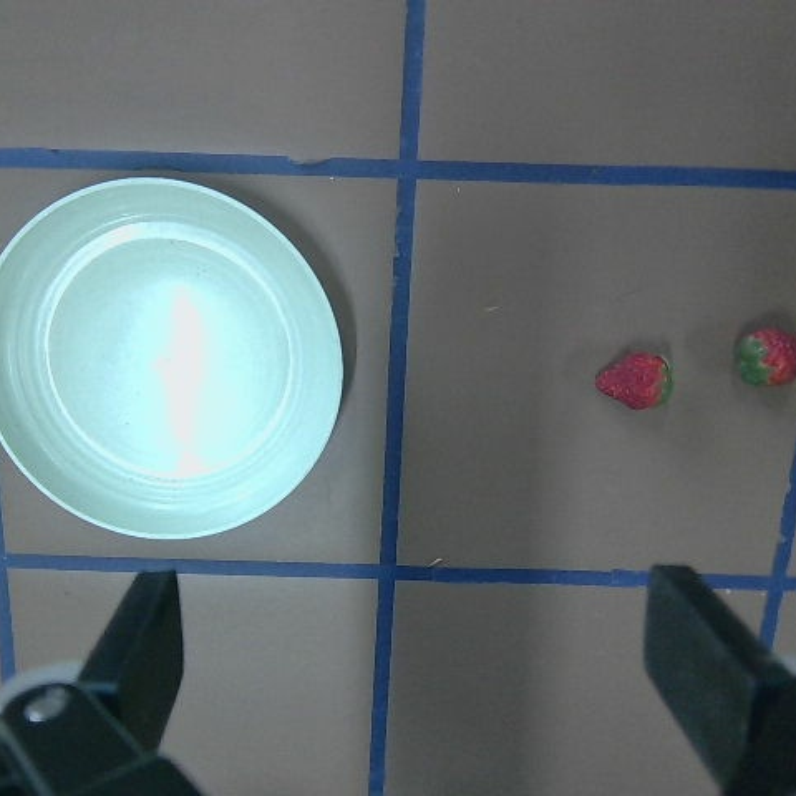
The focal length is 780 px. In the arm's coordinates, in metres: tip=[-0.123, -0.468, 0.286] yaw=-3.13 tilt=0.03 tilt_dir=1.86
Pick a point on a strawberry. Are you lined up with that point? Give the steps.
Strawberry: pixel (635, 380)
Going straight down, the gripper lands at: (383, 346)
Error right in the image ≈ 0.134 m
Error up in the image ≈ -0.017 m
Image right, in the arm's axes = (cos(yaw), sin(yaw)) = (cos(-3.13), sin(-3.13)) = (-1.000, -0.012)
Image up, in the arm's axes = (-sin(yaw), cos(yaw)) = (0.012, -1.000)
Move = error right * image right + error up * image up = 0.134 * (-1.000, -0.012) + (-0.017) * (0.012, -1.000) = (-0.134, 0.015) m
Target = tip + move = (-0.123, -0.468) + (-0.134, 0.015) = (-0.257, -0.453) m
Distance to move = sqrt((-0.134)^2 + 0.015^2) = 0.135 m
Lined up (within 0.02 m)? 0.135 >= 0.02, so no
